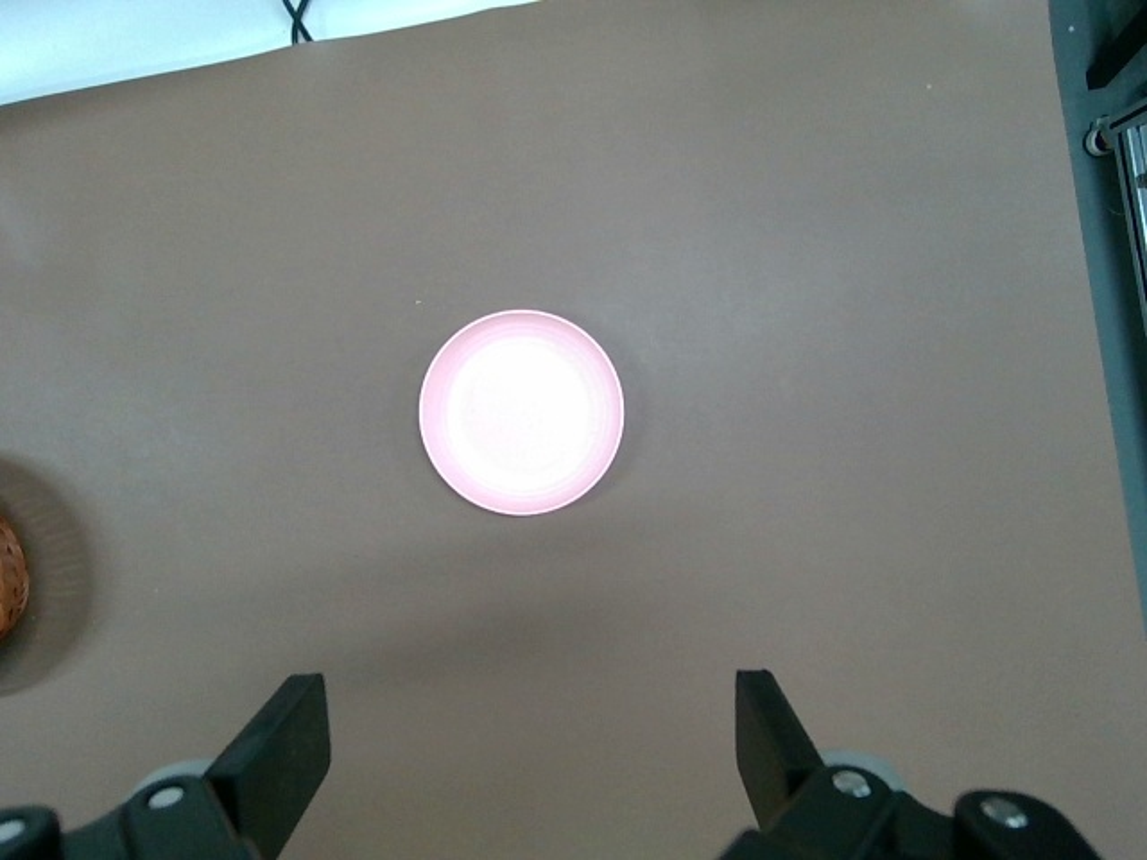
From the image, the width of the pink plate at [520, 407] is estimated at 195 mm.
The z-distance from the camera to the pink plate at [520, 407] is 680 mm.
